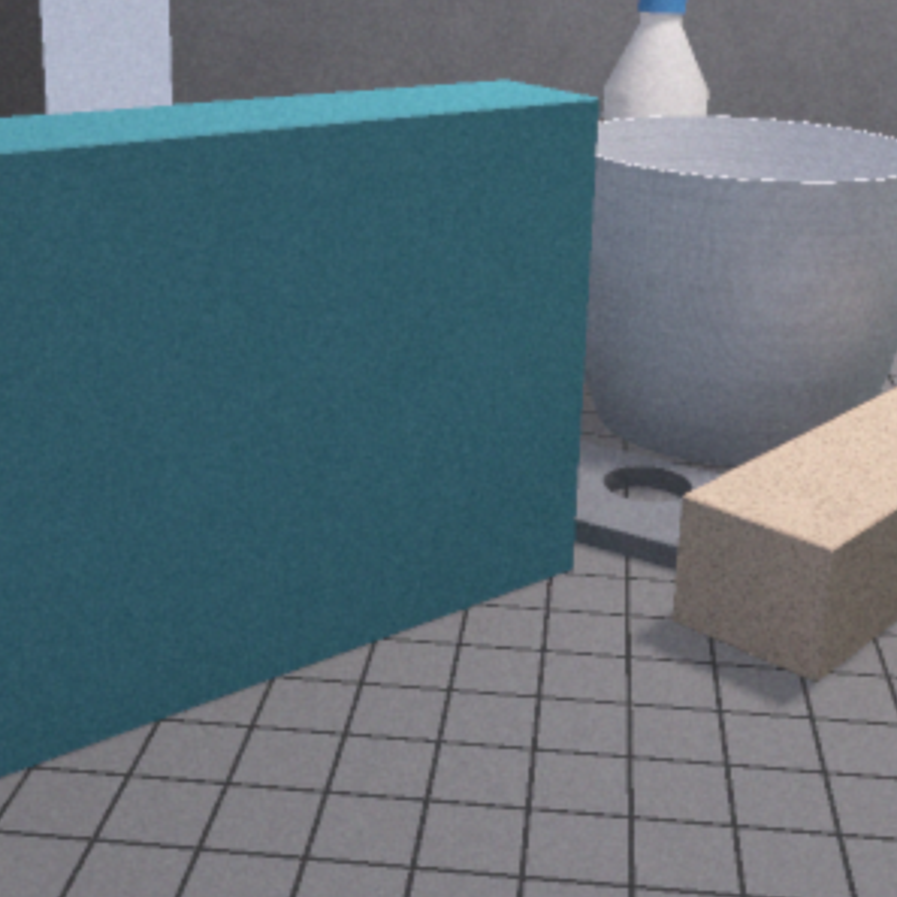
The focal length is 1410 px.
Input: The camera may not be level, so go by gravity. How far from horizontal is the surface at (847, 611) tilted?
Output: around 90 degrees
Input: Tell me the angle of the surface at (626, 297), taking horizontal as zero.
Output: around 84 degrees
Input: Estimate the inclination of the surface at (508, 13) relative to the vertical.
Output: around 0 degrees
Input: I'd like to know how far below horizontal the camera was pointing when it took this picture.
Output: around 22 degrees
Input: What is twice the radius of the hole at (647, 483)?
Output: around 1.5 in
